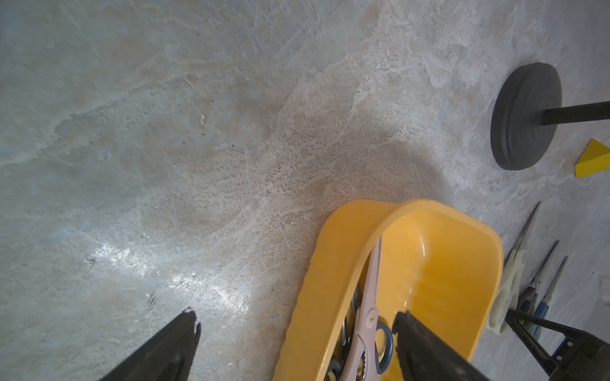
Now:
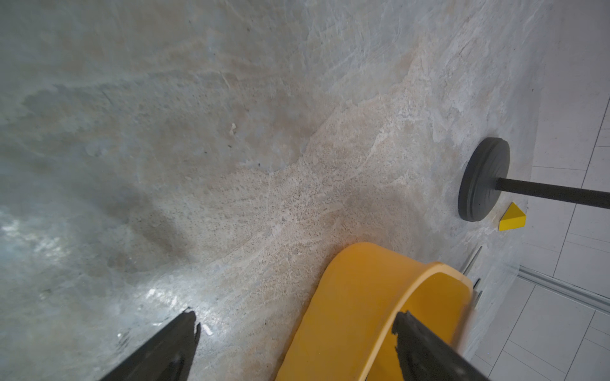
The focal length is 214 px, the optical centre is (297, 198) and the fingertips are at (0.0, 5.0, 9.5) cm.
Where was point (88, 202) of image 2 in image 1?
[106, 194]
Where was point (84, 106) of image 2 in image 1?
[90, 125]
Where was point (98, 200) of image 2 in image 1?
[112, 191]
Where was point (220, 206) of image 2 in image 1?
[205, 186]
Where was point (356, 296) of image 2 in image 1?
[344, 252]
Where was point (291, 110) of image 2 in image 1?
[253, 92]
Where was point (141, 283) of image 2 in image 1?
[155, 253]
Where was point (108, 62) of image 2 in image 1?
[99, 90]
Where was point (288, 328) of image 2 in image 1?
[296, 295]
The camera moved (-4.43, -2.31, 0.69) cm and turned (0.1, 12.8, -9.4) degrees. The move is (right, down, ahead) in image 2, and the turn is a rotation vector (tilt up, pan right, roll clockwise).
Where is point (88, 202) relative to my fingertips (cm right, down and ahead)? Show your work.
Same point in image 1: (106, 194)
Lens distortion: small
With the camera's turn undone = (106, 194) rotated by (-0.1, -12.8, 9.4) degrees = (1, 149)
Shift in x = 1 - 88 = -87 px
Pixels from centre = 1 - 297 = -296 px
Depth = (focal length * move right - pixels from centre * move ahead) / shift = (214 * (-4.43) - (-296) * 0.69) / (-87) = (-948.02 - (-204.24)) / (-87) = -743.78 / (-87) = 8.5 cm
Right of the camera = (x - centre x) * depth / focal length = (88 - 297) * 8.5 / 214 = -8.3 cm
Down from the camera = (y - centre y) * depth / focal length = (202 - 198) * 8.5 / 214 = 0.2 cm
From the fingertips = (right, down, depth) - fingertips = (-8.3, 0.2, 8.5) - (0.0, 5.0, 9.5) = (-8.3, -4.8, -1.0) cm
Between the fingers? no
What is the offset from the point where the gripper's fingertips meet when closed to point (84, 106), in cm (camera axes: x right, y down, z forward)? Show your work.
Same point in image 1: (90, 125)
Lens distortion: small
With the camera's turn undone = (90, 125) rotated by (-0.1, -12.8, 9.4) degrees = (-8, 56)
Shift in x = -8 - 84 = -92 px
Pixels from centre = -8 - 297 = -305 px
Depth = (focal length * move right - pixels from centre * move ahead) / shift = (214 * (-4.43) - (-305) * 0.69) / (-92) = (-948.02 - (-210.45)) / (-92) = -737.57 / (-92) = 8.0 cm
Right of the camera = (x - centre x) * depth / focal length = (84 - 297) * 8.0 / 214 = -8.0 cm
Down from the camera = (y - centre y) * depth / focal length = (106 - 198) * 8.0 / 214 = -3.4 cm
From the fingertips = (right, down, depth) - fingertips = (-8.0, -3.4, 8.0) - (0.0, 5.0, 9.5) = (-8.0, -8.4, -1.5) cm
Between the fingers? no
